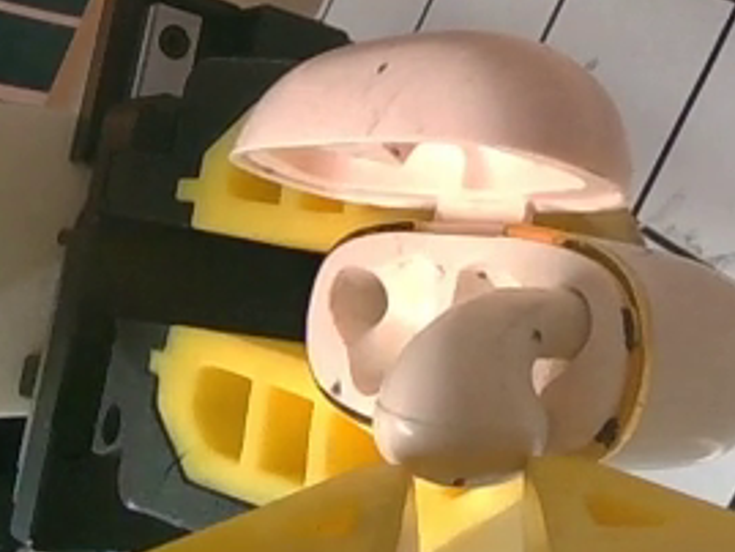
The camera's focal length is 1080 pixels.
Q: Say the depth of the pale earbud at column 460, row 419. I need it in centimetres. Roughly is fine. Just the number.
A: 9
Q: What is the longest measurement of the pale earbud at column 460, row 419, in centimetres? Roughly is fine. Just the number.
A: 2
